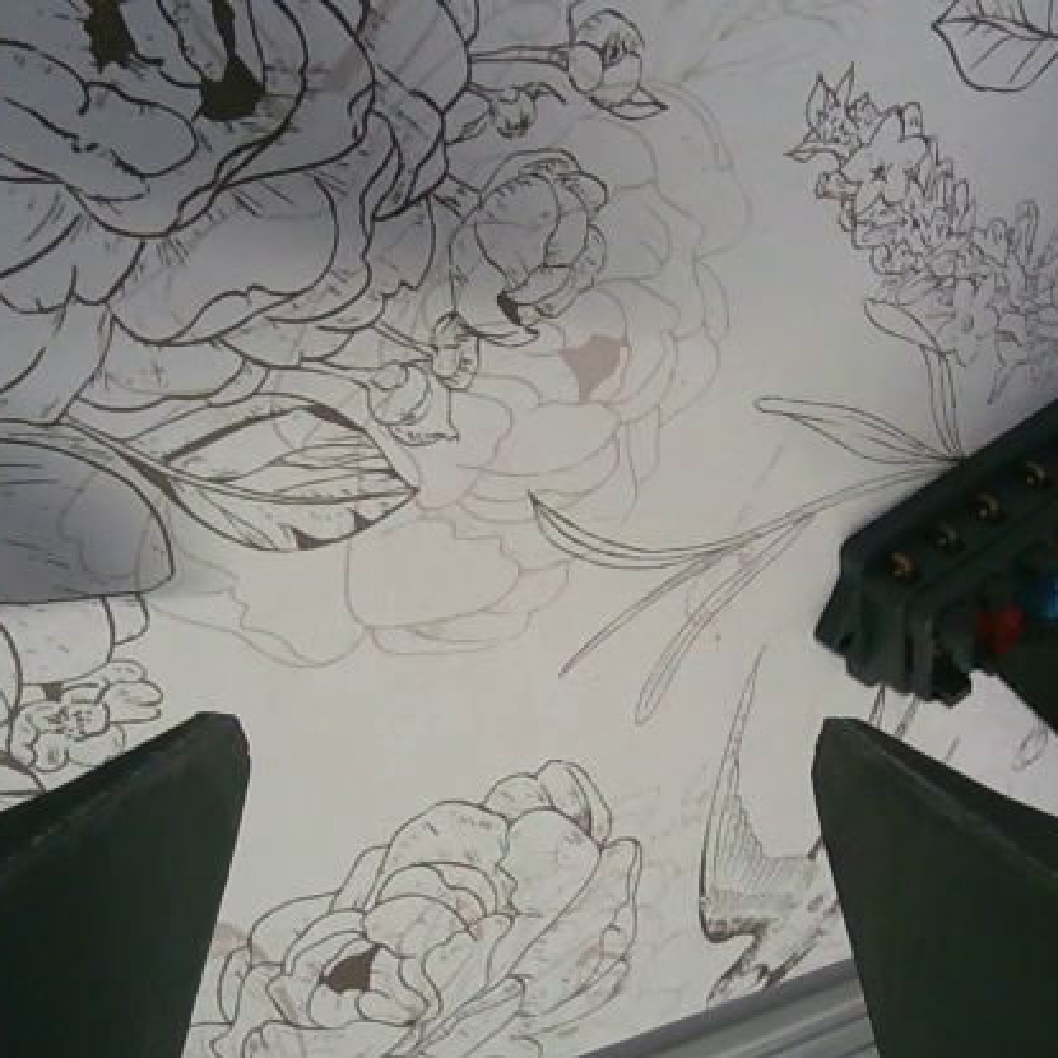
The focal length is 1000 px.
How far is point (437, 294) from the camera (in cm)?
16.3
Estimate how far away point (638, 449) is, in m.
0.203
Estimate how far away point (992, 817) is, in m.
0.100
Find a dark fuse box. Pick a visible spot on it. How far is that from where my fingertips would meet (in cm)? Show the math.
Where the fingertips would meet: at (497, 735), depth ≈ 15.0 cm
Dark fuse box: at (1023, 536), depth ≈ 25.3 cm
Forward = object depth - fingertip depth = 25.3 - 15.0 = 10.3 cm
Right of the fingertips ≈ 12.9 cm
Down from the fingertips ≈ -3.8 cm
Straight-line distance = √(forward² + right² + down²) = √(10.3² + 12.9² + (-3.8)²) = 16.9 cm
